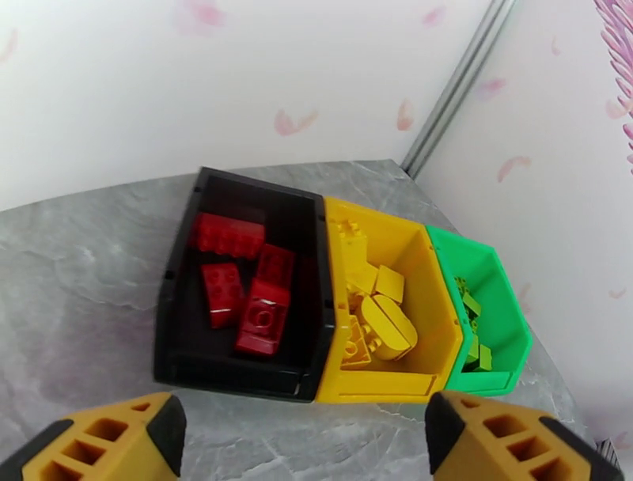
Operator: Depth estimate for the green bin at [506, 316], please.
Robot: From the lens, the green bin at [506, 316] is about 12.9 inches away.
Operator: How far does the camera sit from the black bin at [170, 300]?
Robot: The black bin at [170, 300] appears at a camera distance of 7.6 inches.
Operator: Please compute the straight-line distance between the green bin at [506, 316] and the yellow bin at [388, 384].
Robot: The green bin at [506, 316] and the yellow bin at [388, 384] are 7.4 inches apart.
